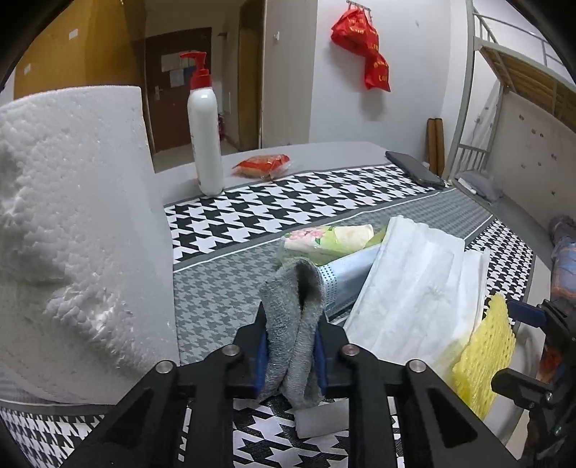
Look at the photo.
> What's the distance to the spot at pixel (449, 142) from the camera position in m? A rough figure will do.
It's about 1.6 m away.
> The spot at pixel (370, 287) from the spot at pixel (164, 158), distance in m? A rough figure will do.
About 3.4 m, straight-line.
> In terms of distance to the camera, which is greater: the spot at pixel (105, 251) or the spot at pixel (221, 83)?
I think the spot at pixel (221, 83).
